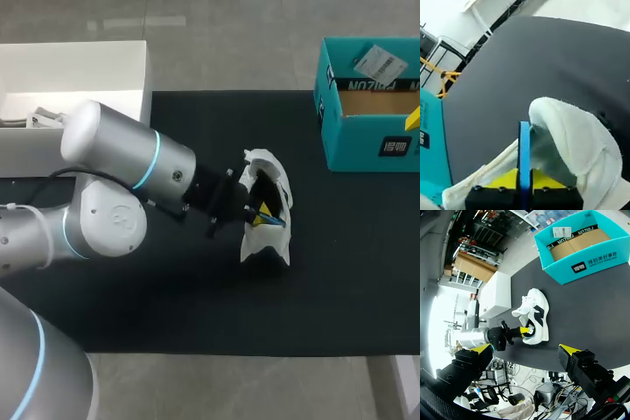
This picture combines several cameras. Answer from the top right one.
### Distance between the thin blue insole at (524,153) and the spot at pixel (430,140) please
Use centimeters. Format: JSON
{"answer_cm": 35.0}

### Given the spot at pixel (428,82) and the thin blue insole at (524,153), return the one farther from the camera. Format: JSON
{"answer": "spot at pixel (428,82)"}

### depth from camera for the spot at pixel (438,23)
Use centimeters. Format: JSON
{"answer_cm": 236.8}

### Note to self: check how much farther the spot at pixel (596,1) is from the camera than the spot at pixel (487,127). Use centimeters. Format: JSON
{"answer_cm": 121.8}

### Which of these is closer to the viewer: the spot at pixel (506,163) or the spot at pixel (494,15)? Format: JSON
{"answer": "spot at pixel (506,163)"}

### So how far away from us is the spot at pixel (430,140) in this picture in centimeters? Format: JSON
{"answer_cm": 37.2}

